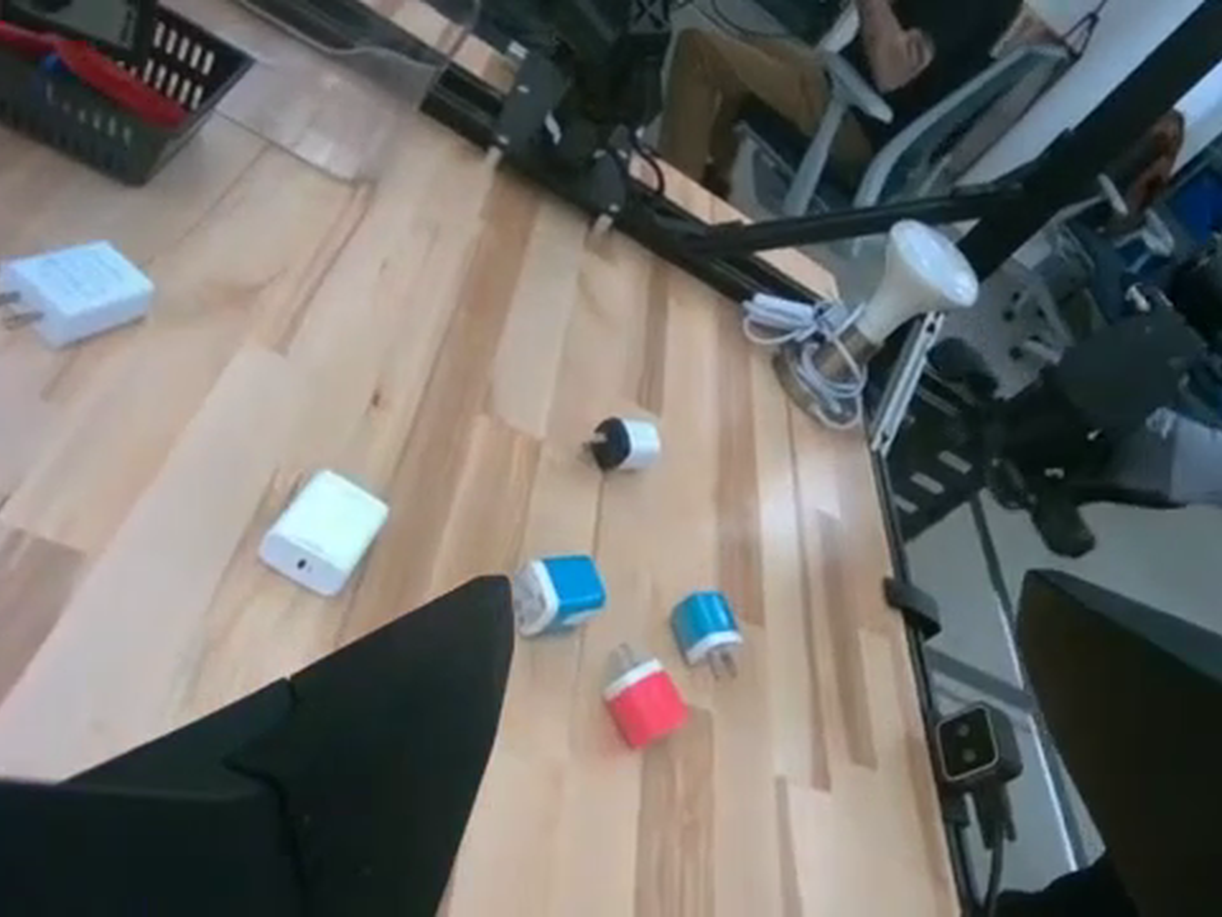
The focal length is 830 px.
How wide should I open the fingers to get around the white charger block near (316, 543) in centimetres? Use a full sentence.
The white charger block near (316, 543) has a width of 3.8 cm.
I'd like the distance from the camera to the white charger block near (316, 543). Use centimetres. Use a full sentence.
From where the picture was taken, the white charger block near (316, 543) is about 36.6 cm away.
